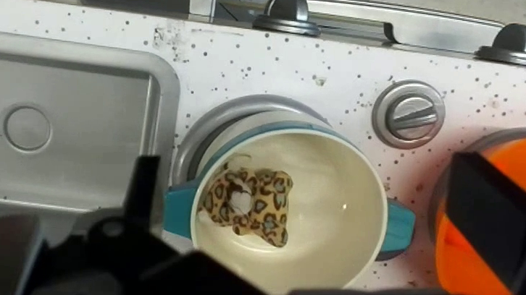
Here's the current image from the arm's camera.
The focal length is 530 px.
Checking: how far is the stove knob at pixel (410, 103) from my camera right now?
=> 39.8 cm
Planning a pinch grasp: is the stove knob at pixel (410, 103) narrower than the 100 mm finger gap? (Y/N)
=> Y
